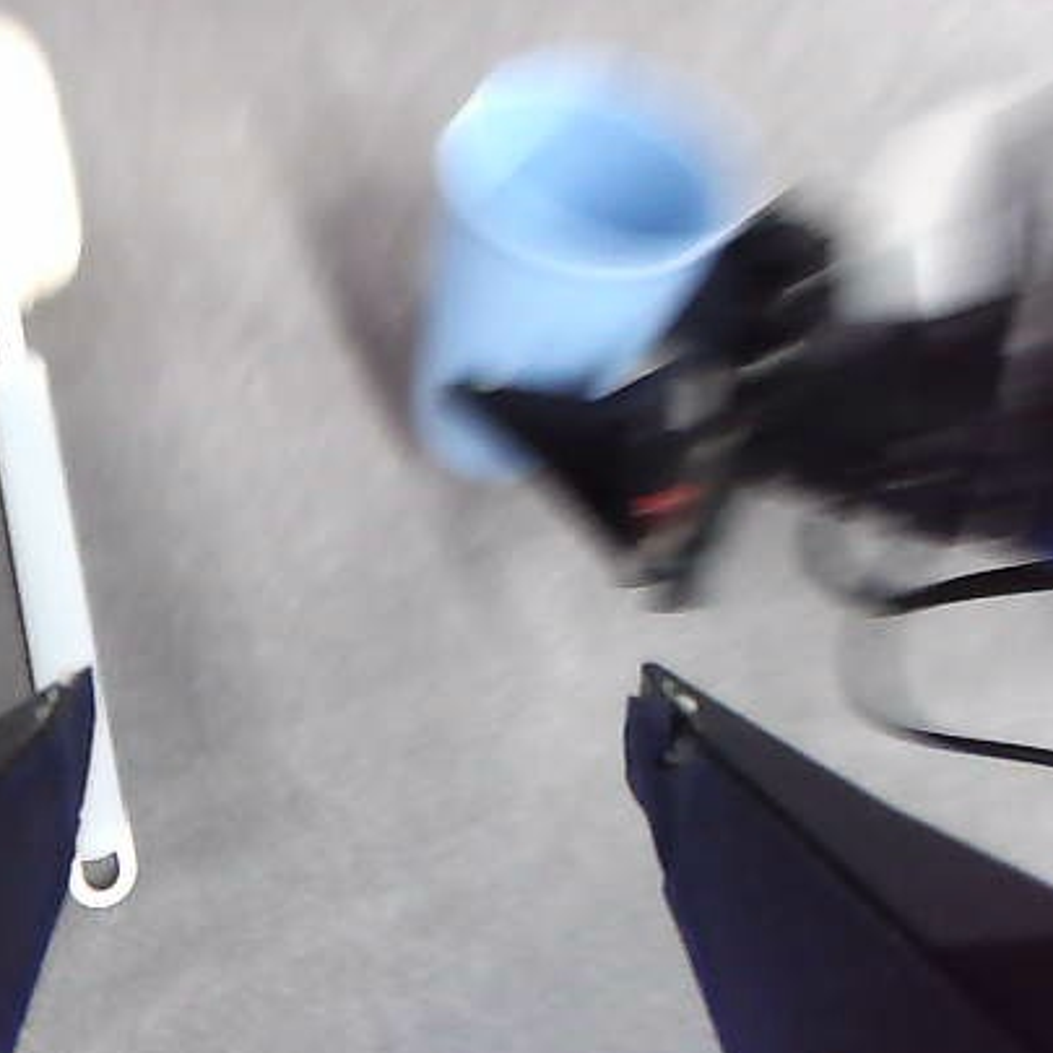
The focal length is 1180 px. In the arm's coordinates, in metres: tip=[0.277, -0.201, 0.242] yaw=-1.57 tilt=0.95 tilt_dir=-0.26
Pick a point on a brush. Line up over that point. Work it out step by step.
Brush: at (37, 521)
Where the gripper would land: (75, 997)
Offset right in the image ≈ -0.031 m
Offset up in the image ≈ 0.128 m
Image right, in the arm's axes = (cos(yaw), sin(yaw)) = (cos(-1.57), sin(-1.57)) = (0.001, -1.000)
Image up, in the arm's axes = (-sin(yaw), cos(yaw)) = (1.000, 0.001)
Move = offset right · image right + offset up · image up = -0.031 · (0.001, -1.000) + 0.128 · (1.000, 0.001) = (0.128, 0.031) m
Goal = tip + move = (0.277, -0.201) + (0.128, 0.031) = (0.405, -0.170) m
Distance to move = √(0.128² + 0.031²) = 0.132 m
Lined up before the move (within 0.02 m)? 0.132 ≥ 0.02, so no
